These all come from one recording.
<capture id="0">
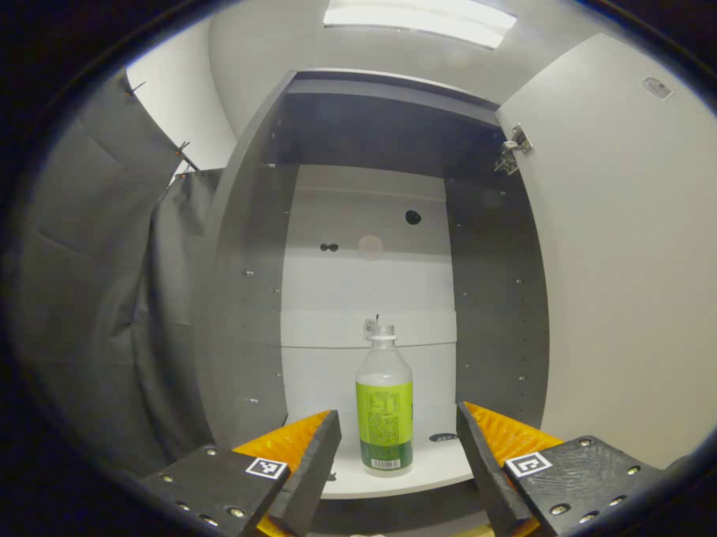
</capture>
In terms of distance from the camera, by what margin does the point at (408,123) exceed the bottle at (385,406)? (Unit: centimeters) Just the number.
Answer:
15.2
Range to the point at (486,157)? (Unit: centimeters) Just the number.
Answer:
39.6
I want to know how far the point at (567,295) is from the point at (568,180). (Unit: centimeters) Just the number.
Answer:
15.9
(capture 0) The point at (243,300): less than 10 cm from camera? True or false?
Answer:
false
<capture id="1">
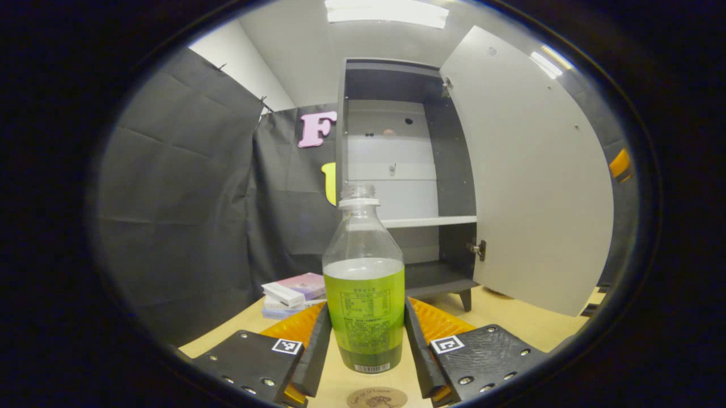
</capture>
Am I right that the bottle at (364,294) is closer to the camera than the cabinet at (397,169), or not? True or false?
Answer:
true
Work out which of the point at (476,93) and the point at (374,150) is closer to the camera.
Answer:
point at (476,93)
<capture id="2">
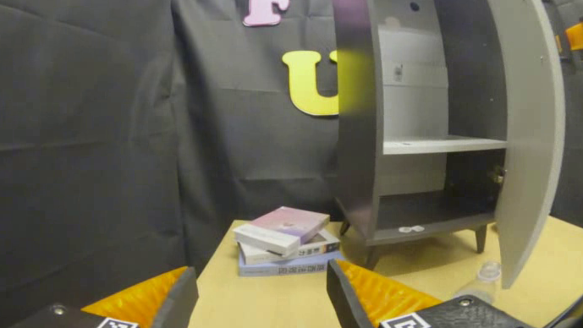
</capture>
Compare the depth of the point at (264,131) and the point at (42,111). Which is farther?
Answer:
point at (264,131)
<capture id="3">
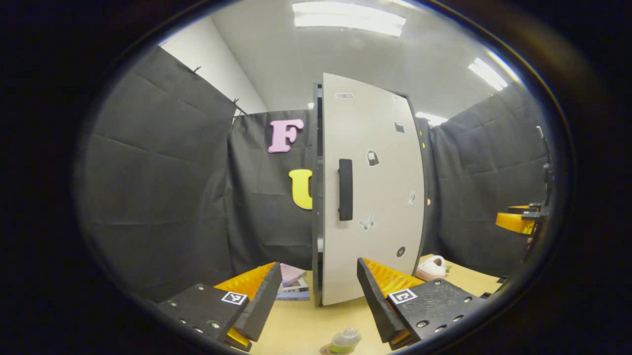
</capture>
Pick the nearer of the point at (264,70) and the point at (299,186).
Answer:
point at (299,186)
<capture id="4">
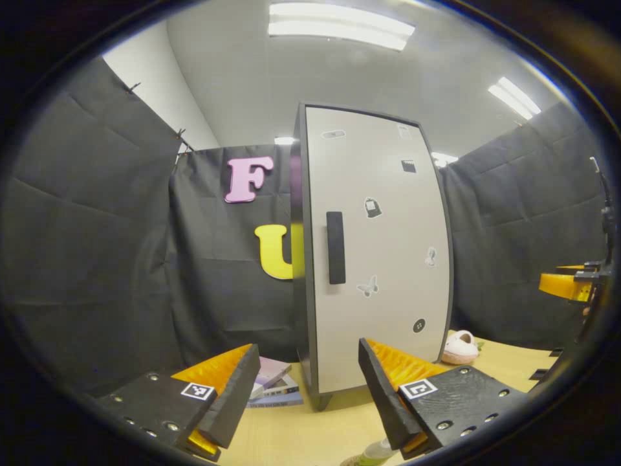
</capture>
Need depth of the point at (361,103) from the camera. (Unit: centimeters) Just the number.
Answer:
205.6
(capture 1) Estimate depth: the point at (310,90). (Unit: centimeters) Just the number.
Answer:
231.5
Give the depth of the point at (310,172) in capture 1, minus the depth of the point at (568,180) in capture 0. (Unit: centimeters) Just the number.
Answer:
86.5
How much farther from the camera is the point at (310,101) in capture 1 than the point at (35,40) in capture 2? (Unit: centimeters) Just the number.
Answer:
224.1
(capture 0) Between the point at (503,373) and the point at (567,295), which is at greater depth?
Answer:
point at (503,373)
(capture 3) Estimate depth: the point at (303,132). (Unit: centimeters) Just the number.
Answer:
126.5
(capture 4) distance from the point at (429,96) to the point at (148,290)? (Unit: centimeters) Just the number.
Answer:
316.1
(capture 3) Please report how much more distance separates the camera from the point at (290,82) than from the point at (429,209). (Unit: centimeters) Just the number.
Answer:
123.7
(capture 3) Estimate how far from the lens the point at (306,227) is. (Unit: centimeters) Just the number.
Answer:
101.1
